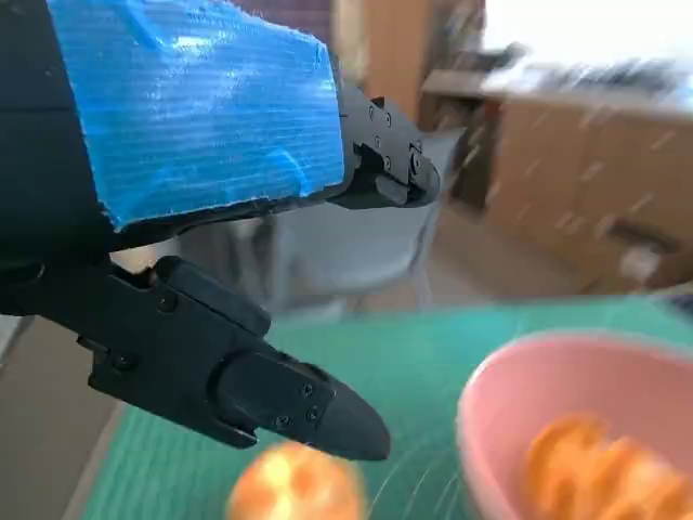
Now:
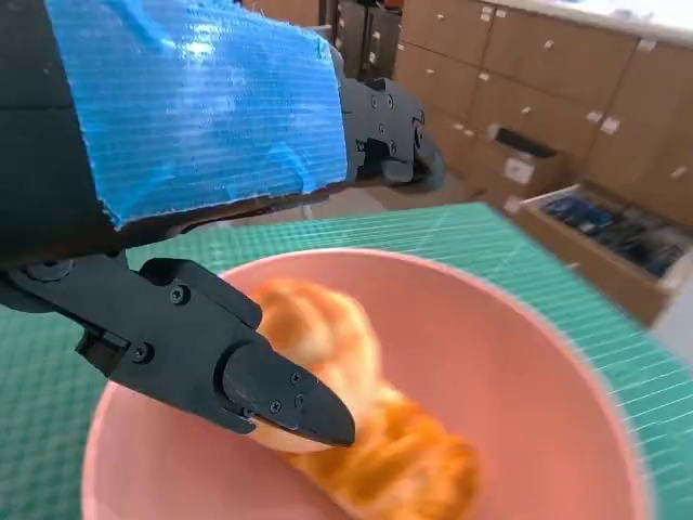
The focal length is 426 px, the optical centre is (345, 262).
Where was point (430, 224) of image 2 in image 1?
[601, 318]
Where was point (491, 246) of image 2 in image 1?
[673, 341]
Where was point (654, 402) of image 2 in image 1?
out of view
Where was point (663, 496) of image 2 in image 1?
out of view
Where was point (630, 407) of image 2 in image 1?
out of view
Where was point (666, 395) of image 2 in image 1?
out of view
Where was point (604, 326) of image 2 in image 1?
out of view
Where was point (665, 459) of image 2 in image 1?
out of view
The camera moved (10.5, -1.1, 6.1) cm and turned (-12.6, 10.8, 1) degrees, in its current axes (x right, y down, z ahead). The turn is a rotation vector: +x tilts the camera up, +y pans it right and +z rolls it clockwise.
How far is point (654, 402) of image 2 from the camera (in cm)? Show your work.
Same point in image 1: out of view, so can't triangulate
Estimated depth ≈ 29.8 cm
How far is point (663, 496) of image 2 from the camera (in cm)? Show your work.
Same point in image 1: out of view, so can't triangulate
Estimated depth ≈ 24.0 cm
